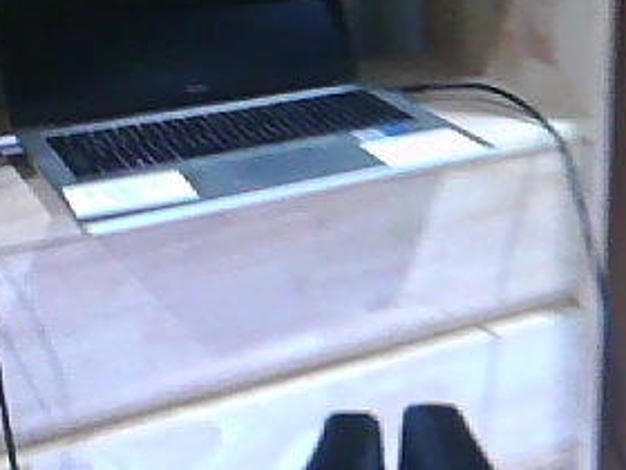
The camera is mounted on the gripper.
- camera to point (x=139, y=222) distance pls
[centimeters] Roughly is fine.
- Around 71cm.
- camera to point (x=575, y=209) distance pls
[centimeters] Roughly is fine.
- Around 93cm.
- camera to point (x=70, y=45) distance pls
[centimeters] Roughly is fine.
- Around 92cm.
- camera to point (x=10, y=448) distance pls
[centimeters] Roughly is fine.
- Around 77cm.
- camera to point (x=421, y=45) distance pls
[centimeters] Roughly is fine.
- Around 118cm.
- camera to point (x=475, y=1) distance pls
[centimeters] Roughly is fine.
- Around 106cm.
